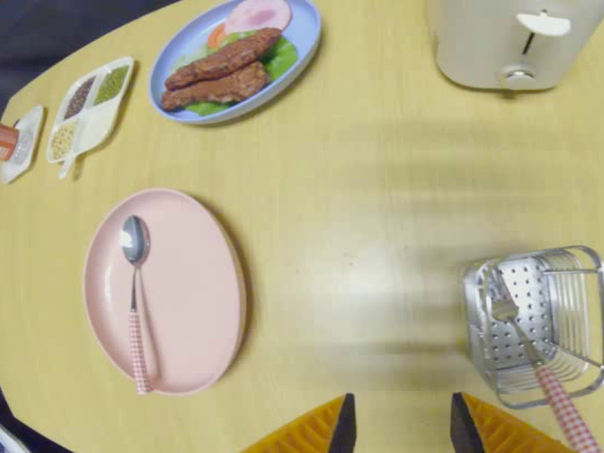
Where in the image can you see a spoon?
(137,301)

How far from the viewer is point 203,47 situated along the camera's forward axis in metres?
0.376

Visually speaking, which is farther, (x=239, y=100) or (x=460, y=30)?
(x=239, y=100)

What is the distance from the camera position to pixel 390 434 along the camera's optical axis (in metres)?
0.260

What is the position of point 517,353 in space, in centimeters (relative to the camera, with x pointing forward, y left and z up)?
(23.4, -16.9, -12.0)

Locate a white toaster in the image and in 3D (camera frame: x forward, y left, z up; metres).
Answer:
[509, 1], at (0.158, -0.115, 0.174)

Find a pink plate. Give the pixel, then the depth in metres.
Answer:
(193, 284), 0.329 metres

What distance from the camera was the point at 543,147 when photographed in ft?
0.863

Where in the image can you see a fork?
(536,356)

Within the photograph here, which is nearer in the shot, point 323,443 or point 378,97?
point 323,443

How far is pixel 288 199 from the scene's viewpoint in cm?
32.4

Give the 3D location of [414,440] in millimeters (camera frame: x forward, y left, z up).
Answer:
(252, -84, -218)

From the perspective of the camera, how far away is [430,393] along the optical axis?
0.843ft

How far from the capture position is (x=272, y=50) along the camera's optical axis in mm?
345

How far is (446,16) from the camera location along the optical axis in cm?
21.1

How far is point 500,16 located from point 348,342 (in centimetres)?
31.4

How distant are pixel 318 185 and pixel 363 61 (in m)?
0.161

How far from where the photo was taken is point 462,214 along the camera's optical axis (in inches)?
10.81

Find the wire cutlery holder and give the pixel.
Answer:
(570, 284)

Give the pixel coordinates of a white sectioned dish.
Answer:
(90, 107)

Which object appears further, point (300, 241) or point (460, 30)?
point (300, 241)

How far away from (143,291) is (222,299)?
102 mm

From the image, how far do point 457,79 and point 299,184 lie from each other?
0.184 metres
